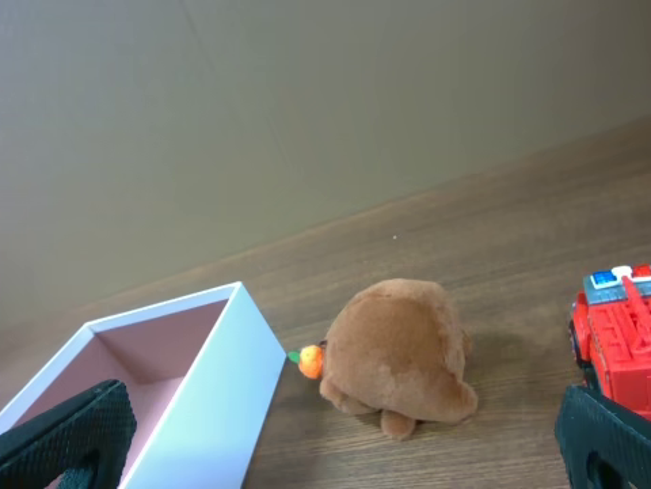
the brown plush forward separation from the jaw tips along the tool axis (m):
0.142
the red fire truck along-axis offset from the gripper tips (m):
0.094
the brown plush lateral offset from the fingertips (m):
right 0.032
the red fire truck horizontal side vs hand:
right
